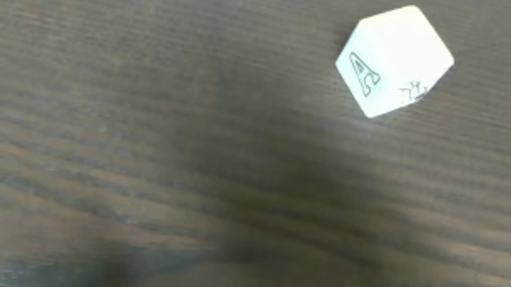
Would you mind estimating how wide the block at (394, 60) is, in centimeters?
4.1
